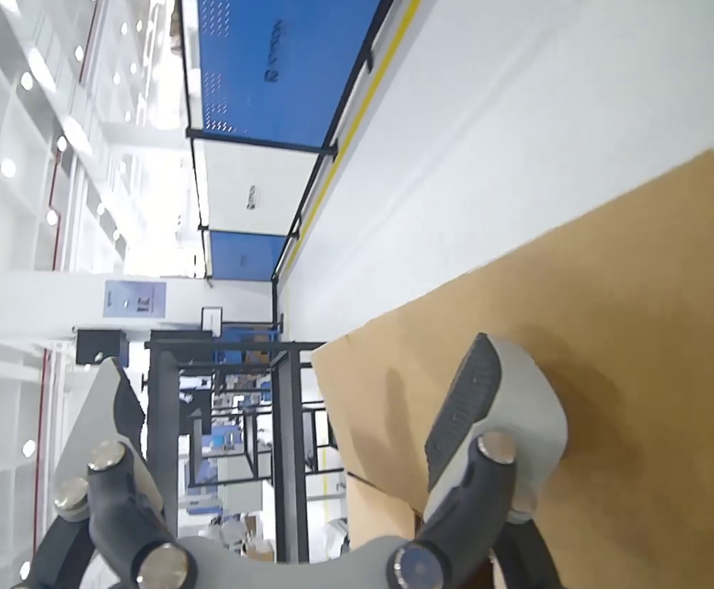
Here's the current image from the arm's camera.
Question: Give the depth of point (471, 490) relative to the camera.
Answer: It's about 7 centimetres away.

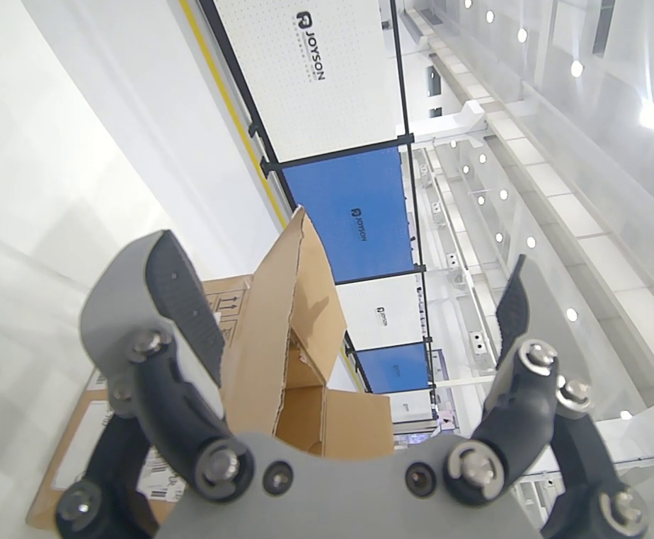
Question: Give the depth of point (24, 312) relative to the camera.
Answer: It's about 30 centimetres away.

